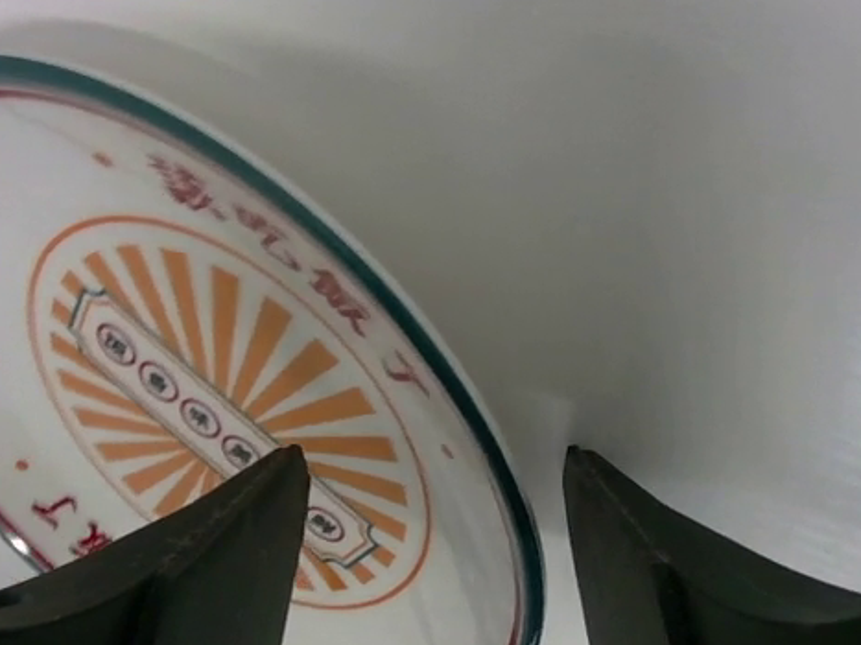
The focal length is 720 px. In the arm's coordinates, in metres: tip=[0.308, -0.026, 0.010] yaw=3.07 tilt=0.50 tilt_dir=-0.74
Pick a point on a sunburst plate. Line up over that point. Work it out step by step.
Sunburst plate: at (203, 391)
Going straight down, the gripper lands at: (433, 460)
Gap right in the picture ~ -0.058 m
Gap up in the picture ~ 0.003 m
Picture right, in the arm's axes = (cos(yaw), sin(yaw)) = (cos(3.07), sin(3.07)) = (-0.997, 0.072)
Picture up, in the arm's axes = (-sin(yaw), cos(yaw)) = (-0.072, -0.997)
Move = gap right * picture right + gap up * picture up = -0.058 * (-0.997, 0.072) + 0.003 * (-0.072, -0.997) = (0.058, -0.007) m
New position = tip + move = (0.308, -0.026) + (0.058, -0.007) = (0.366, -0.033) m
Distance to move = sqrt(0.058**2 + (-0.007)**2) = 0.058 m
Already lined up (within 0.02 m)? 0.058 >= 0.02, so no
